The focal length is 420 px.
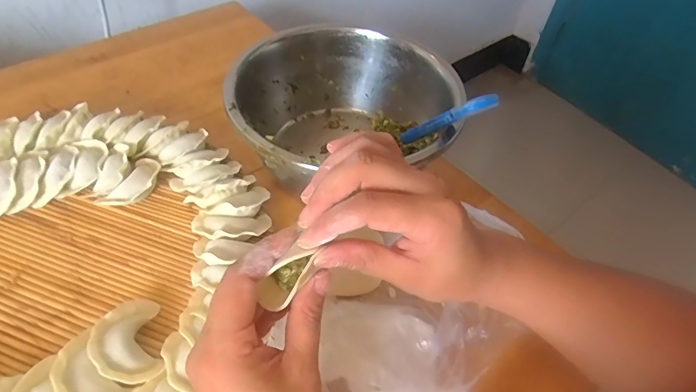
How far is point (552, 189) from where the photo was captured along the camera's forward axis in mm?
1522

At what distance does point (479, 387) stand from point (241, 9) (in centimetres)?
62.5

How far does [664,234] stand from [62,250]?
1595mm

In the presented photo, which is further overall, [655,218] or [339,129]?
[655,218]

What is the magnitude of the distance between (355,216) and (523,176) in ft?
4.95

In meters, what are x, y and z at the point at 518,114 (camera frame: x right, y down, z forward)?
(0.627, -0.300, 1.525)

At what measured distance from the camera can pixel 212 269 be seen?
1.069ft

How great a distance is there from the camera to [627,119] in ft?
4.76

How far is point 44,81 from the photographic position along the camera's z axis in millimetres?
507

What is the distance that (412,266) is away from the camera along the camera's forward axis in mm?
228

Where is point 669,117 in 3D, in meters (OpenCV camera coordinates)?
(1.056, -0.258, 1.364)

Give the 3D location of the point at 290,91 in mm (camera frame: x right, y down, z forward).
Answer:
(-65, -117, 468)

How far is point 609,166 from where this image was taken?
4.651 ft

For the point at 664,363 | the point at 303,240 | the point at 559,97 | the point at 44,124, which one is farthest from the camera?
the point at 559,97

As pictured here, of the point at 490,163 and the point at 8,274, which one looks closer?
the point at 8,274

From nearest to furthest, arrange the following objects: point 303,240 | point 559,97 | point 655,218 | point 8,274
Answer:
point 303,240 < point 8,274 < point 655,218 < point 559,97

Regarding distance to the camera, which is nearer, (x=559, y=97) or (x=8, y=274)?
(x=8, y=274)

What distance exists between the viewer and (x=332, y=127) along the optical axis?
482 mm

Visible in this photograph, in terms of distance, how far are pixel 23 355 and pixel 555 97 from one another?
1684mm

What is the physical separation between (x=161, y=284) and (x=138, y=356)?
2.48 inches

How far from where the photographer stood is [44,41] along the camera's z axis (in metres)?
0.62

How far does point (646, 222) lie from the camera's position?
1363mm

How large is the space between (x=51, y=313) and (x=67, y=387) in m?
0.08
